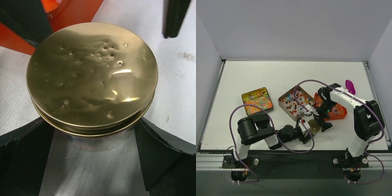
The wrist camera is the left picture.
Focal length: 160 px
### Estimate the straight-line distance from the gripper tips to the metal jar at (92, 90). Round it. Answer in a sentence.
Measured from the fingertips, the metal jar at (92, 90) is 6 centimeters away.

